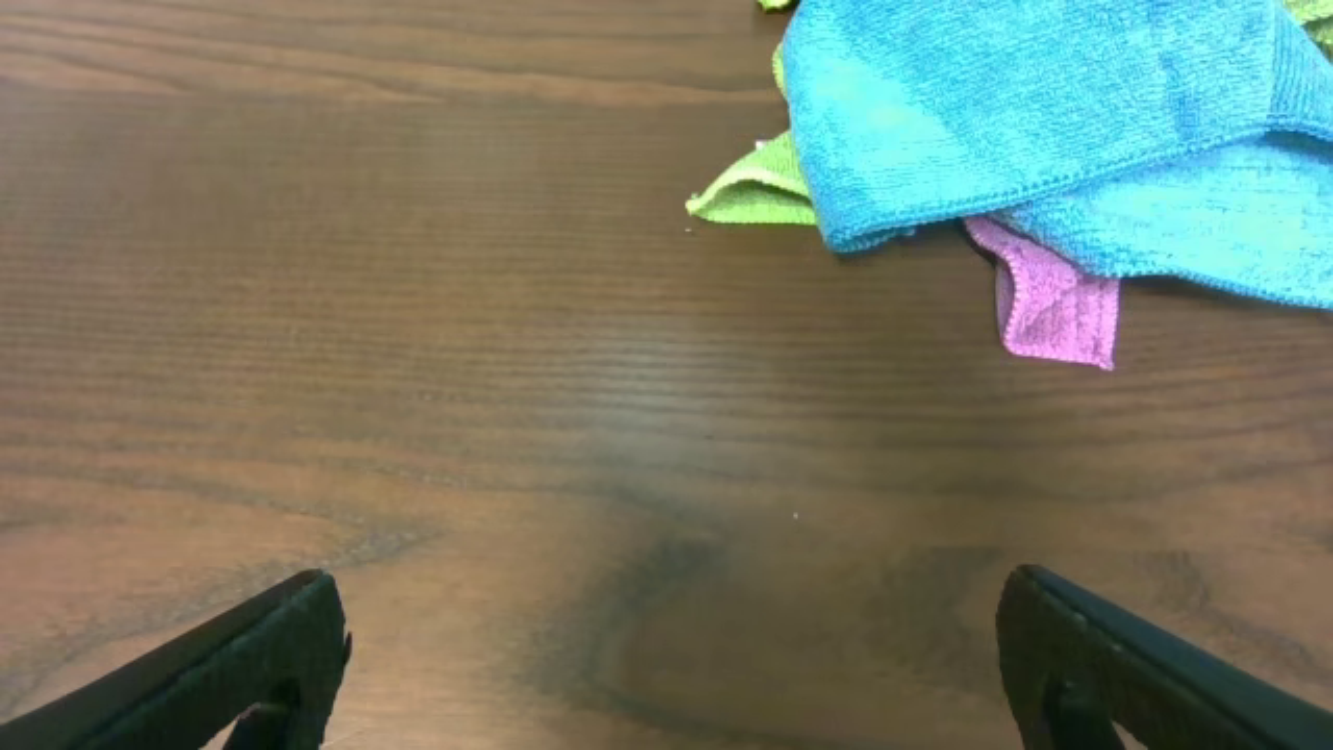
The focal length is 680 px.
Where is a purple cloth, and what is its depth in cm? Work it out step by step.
Position in the image: (1057, 303)
Opposite edges: (1012, 350), (1057, 256)
Span in pixels = √((1057 − 1012)² + (350 − 256)²) = 104 px
Actual span ≈ 3.3 cm
Distance = focal length × actual span / span in pixels = 680 × 3.3 / 104 = 21.6 cm
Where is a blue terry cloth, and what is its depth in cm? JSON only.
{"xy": [979, 105], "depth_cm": 21.0}
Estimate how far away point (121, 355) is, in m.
0.214
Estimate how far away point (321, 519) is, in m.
0.190
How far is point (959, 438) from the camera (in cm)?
20.8
